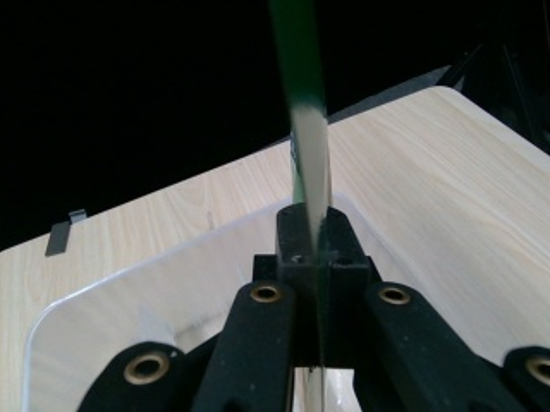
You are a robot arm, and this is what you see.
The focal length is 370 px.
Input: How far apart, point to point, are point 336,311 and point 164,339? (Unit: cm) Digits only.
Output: 28.1
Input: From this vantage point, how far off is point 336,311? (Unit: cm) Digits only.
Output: 7.7
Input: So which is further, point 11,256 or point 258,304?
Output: point 11,256
